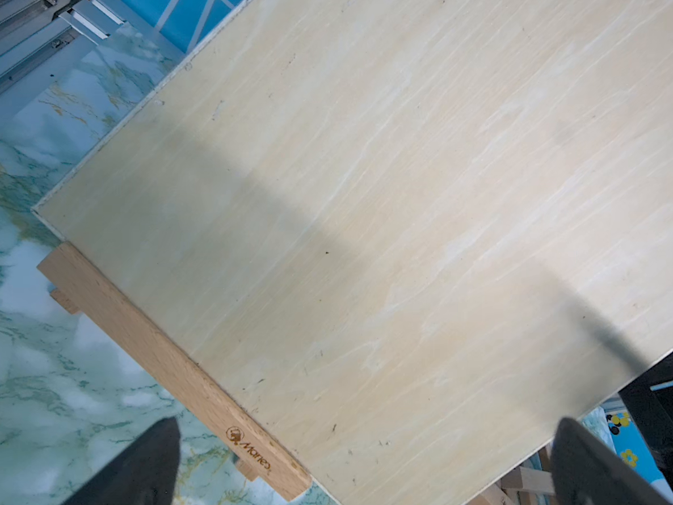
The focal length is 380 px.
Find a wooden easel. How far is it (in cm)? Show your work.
Pixel: (173, 369)
Endpoints: (48, 256), (298, 496)
Span in pixels = √((298 - 48)² + (496 - 256)²) = 347 px
Physical span ≈ 19.3 cm
Depth = focal length · physical span / span in pixels = 380 · 19.3 / 347 = 21.1 cm
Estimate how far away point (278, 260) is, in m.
0.201
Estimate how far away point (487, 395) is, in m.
0.213
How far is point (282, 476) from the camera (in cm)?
23.3
